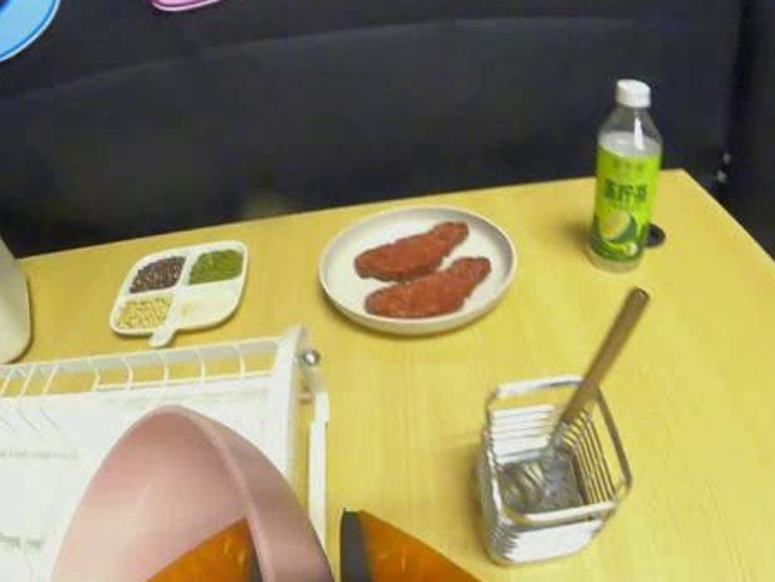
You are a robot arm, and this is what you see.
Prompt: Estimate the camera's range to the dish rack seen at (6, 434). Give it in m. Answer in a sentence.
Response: From the lens, the dish rack seen at (6, 434) is about 0.49 meters away.

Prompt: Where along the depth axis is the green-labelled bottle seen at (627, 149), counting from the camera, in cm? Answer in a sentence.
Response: The z-distance from the camera to the green-labelled bottle seen at (627, 149) is 43 centimeters.

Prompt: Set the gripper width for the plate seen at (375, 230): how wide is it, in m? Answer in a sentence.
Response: From the image, the width of the plate seen at (375, 230) is estimated at 0.20 meters.

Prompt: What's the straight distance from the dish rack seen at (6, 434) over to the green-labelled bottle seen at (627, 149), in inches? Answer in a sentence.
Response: The green-labelled bottle seen at (627, 149) lies at a distance from the dish rack seen at (6, 434) of about 26 inches.

